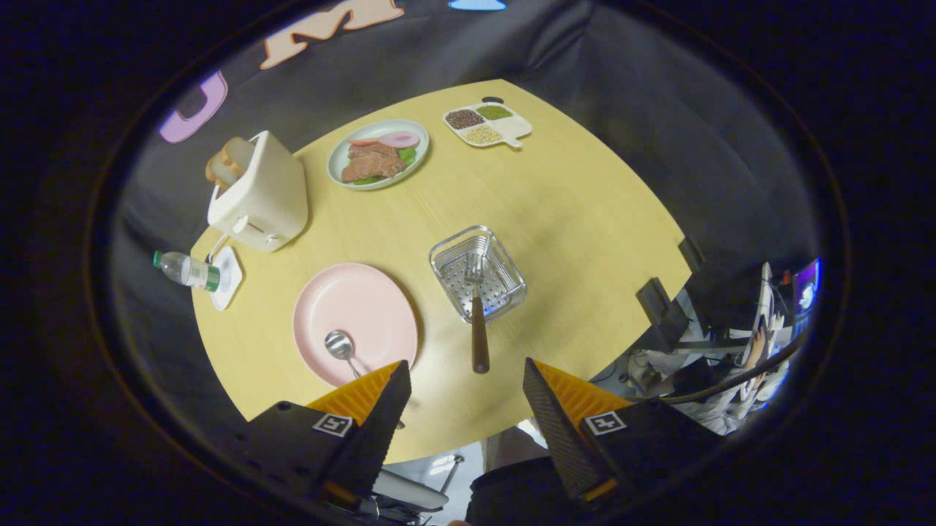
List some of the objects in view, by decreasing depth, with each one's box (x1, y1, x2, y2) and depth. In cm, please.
1. white divided tray: [442, 102, 532, 148]; 41.0 cm
2. cooked meat: [341, 148, 406, 183]; 33.6 cm
3. black clamp: [636, 277, 671, 326]; 32.1 cm
4. pink plate: [293, 263, 418, 386]; 30.9 cm
5. metal spoon: [325, 330, 405, 429]; 28.6 cm

